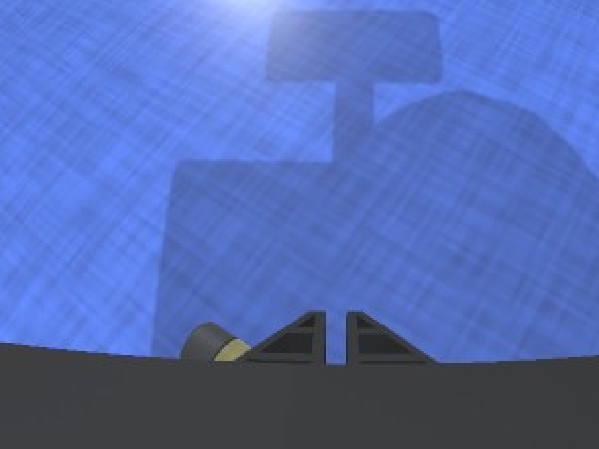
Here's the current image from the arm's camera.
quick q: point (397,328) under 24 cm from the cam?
yes
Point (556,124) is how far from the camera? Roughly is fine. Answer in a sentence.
I'd say 21 cm.
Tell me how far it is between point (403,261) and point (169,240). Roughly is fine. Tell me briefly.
Around 9 cm.
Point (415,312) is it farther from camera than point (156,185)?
no
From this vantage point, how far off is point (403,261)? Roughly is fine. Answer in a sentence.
I'd estimate 19 cm.
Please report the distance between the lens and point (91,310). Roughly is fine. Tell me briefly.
Roughly 20 cm.
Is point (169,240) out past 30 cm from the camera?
no
